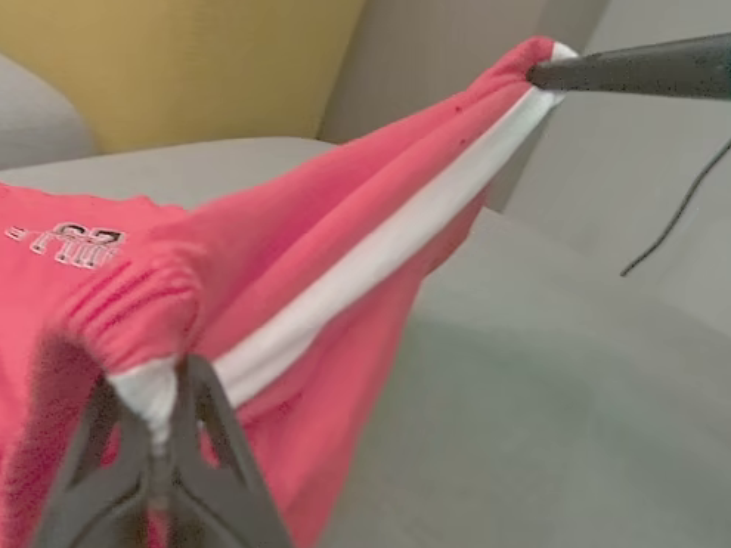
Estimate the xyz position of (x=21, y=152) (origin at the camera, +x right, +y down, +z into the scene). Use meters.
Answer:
(-0.294, -0.109, 0.584)

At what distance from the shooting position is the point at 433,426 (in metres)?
0.327

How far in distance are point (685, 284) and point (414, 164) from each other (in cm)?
90.4

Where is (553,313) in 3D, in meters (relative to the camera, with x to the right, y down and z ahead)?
(0.110, 0.026, 0.486)

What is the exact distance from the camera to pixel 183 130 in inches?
28.33

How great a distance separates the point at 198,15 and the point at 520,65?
0.409 m

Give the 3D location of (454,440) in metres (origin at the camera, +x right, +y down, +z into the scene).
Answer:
(0.036, 0.072, 0.324)

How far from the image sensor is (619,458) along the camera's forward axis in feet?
1.226

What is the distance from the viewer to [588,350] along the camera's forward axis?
0.460 meters

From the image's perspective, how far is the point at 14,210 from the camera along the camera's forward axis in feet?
1.127

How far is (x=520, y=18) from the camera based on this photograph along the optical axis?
0.848 m

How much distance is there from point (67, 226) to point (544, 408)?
0.249 metres

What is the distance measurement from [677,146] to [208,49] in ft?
2.067

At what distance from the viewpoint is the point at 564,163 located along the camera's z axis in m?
1.101

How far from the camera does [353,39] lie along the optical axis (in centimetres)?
92.0

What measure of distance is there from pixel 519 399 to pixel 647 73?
0.153 metres

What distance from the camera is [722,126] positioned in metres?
1.009
